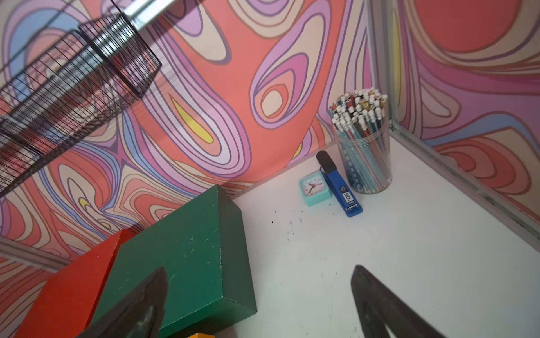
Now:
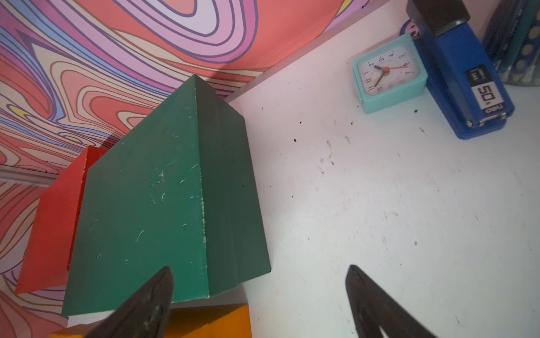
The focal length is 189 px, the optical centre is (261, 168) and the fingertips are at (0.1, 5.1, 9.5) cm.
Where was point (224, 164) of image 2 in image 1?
[230, 233]
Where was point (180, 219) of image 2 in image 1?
[204, 260]
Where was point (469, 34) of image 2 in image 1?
[338, 173]
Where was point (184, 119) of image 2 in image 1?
[209, 206]
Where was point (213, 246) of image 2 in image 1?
[226, 271]
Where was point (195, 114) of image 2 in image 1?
[217, 203]
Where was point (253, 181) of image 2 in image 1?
[246, 249]
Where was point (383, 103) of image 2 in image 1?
[314, 200]
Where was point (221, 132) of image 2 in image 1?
[229, 215]
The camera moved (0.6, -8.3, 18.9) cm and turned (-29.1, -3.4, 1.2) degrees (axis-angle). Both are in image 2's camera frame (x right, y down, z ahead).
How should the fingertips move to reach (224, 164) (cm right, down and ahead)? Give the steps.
In image 1: (230, 233)
Lens distortion: small, but non-square pixels can throw off triangulation
Depth ≈ 24.9 cm
Right of the camera = (x - centre x) × depth / focal length = (224 - 261) × 24.9 / 189 = -4.9 cm
Down from the camera = (y - centre y) × depth / focal length = (164 - 168) × 24.9 / 189 = -0.5 cm
Offset = (right, down, depth) - fingertips = (-4.9, -0.5, 24.9) - (0.1, 5.1, 9.5) = (-5.0, -5.6, 15.4) cm
Between the fingers? no
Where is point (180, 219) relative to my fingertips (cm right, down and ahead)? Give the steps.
In image 1: (204, 260)
Lens distortion: small, but non-square pixels can throw off triangulation
Depth ≈ 20.7 cm
Right of the camera ≈ -8.8 cm
Down from the camera ≈ 5.2 cm
Offset = (right, down, depth) - fingertips = (-8.8, 5.2, 20.7) - (0.1, 5.1, 9.5) = (-8.9, 0.1, 11.2) cm
Between the fingers? no
